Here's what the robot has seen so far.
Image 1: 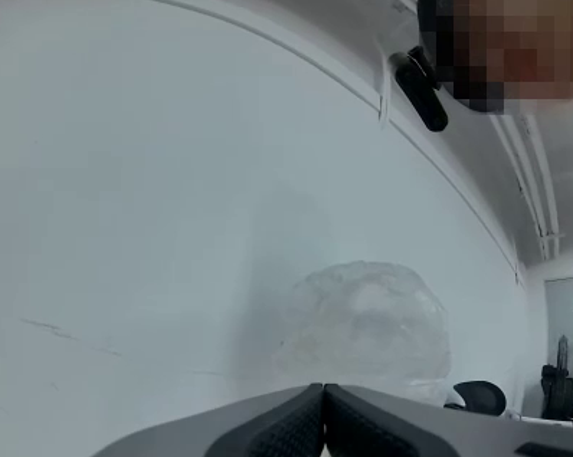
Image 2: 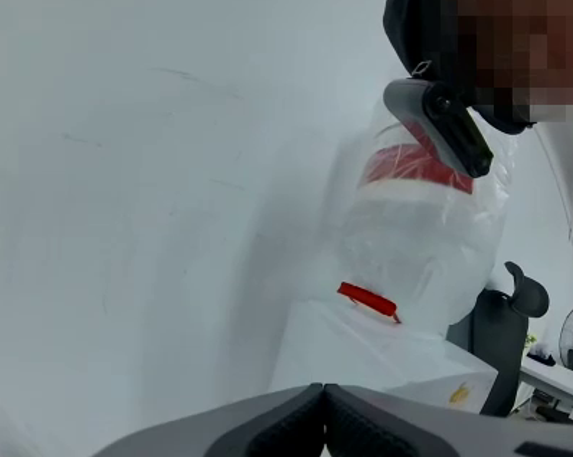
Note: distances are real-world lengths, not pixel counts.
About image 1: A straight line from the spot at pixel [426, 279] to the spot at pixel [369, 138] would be 21.3 inches long.
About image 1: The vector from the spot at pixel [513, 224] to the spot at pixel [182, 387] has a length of 142.1 inches.
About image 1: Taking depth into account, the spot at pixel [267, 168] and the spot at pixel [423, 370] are 18.6 inches apart.
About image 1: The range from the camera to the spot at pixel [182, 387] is 11.0 inches.
